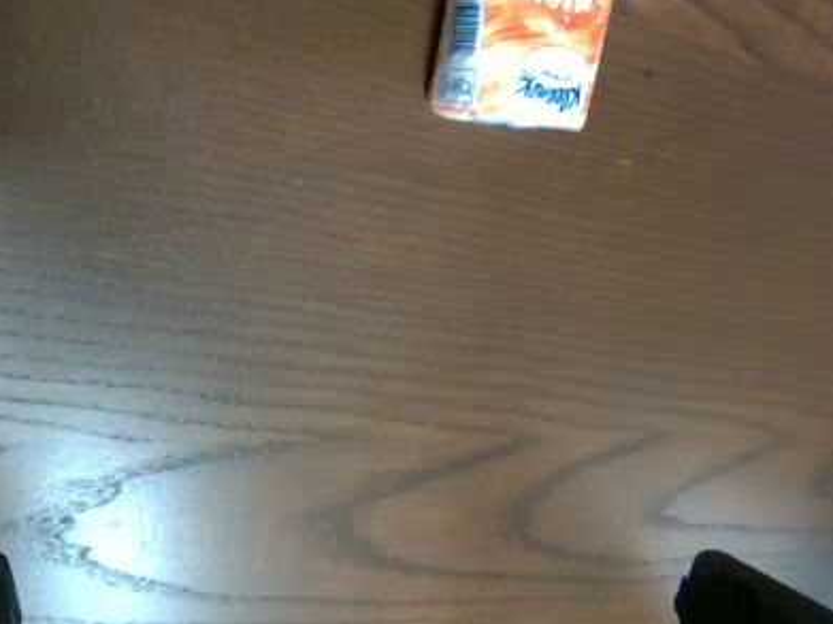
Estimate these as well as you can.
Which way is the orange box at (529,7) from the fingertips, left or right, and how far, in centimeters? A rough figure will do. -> 6 cm right.
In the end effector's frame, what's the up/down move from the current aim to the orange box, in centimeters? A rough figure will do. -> 7 cm up.
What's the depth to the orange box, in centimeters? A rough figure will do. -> Roughly 22 cm.
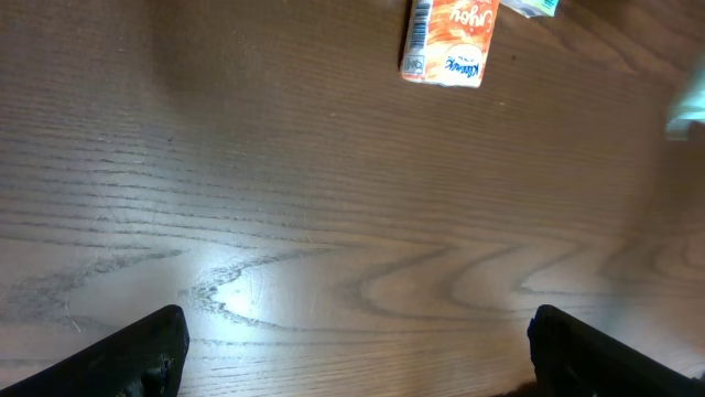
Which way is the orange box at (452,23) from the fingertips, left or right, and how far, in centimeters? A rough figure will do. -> 6 cm right.
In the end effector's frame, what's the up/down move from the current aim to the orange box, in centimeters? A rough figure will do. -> 7 cm up.
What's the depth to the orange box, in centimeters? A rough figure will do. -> Roughly 22 cm.
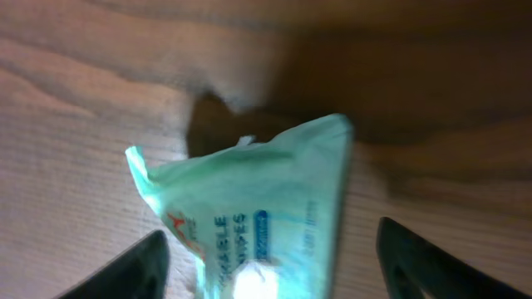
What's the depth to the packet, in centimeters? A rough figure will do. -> Roughly 10 cm.
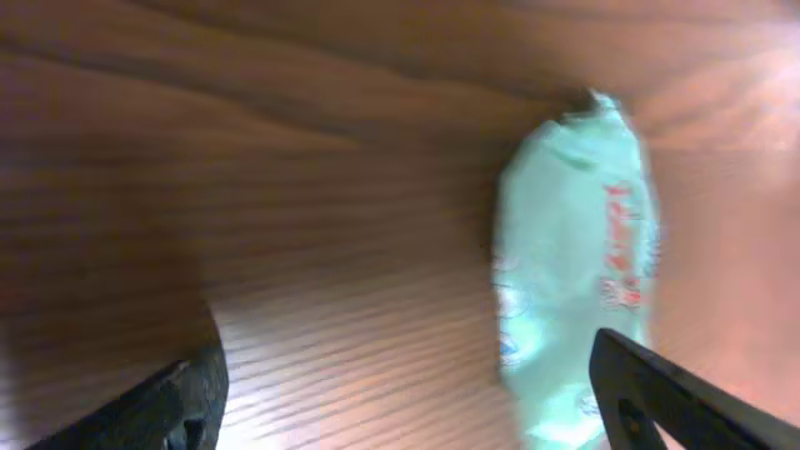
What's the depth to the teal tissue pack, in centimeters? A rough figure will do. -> Roughly 14 cm.
